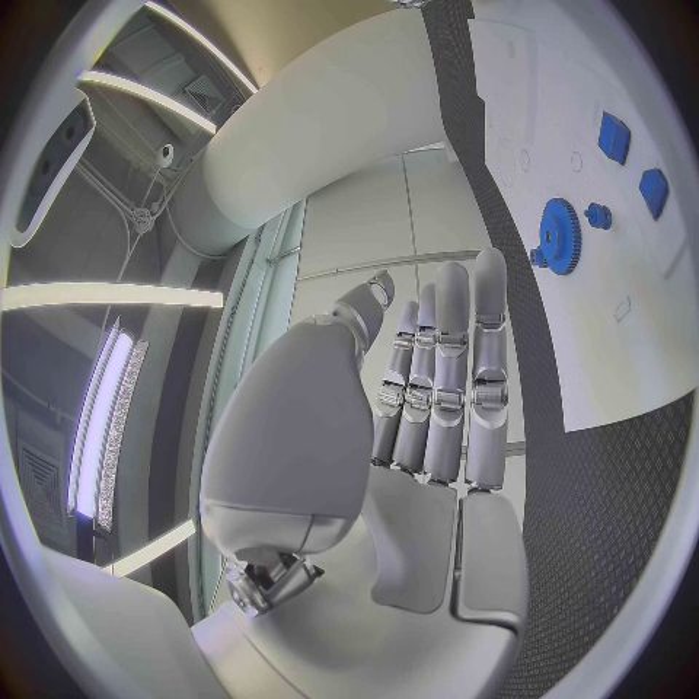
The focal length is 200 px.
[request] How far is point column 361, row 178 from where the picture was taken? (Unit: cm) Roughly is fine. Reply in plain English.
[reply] It's 164 centimetres away.
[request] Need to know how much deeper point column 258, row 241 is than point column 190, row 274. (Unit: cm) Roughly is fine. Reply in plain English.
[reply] My estimate is 45 centimetres.
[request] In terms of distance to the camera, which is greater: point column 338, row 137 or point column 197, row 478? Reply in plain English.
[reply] Point column 197, row 478 sits farther back.
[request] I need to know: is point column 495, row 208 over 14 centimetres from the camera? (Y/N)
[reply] Y
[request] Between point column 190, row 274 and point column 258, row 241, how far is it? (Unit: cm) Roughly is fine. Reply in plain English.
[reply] The distance is about 79 centimetres.
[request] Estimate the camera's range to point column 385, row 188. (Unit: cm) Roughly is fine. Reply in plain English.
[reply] Roughly 150 centimetres from the viewpoint.
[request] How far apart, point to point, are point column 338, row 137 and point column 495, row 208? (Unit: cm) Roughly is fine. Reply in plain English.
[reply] Best guess: 117 centimetres.
